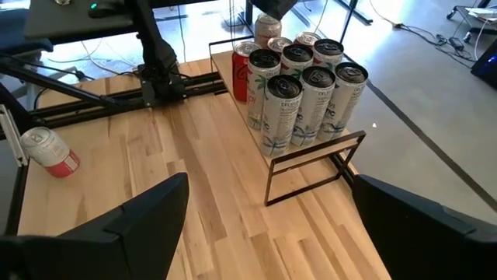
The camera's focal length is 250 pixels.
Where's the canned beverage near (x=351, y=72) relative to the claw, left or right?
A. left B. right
B
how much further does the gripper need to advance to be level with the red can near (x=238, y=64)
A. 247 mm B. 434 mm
B
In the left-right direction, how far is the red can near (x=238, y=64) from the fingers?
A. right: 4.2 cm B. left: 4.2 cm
B
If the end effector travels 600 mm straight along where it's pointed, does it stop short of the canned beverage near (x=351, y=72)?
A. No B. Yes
A
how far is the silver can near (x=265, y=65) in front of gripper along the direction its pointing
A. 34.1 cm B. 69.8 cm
A
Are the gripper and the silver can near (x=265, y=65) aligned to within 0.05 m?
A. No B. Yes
B
